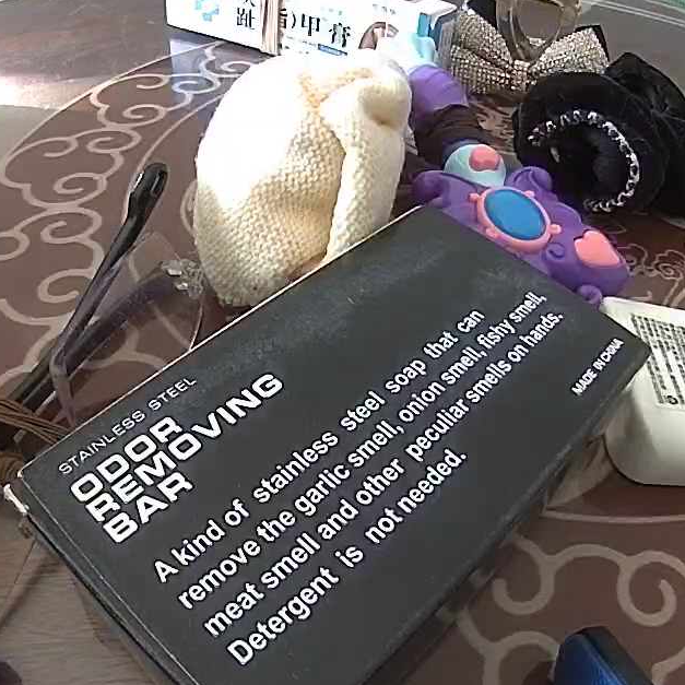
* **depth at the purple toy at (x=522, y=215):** 158 mm
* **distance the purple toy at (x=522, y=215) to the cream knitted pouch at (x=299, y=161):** 69 mm
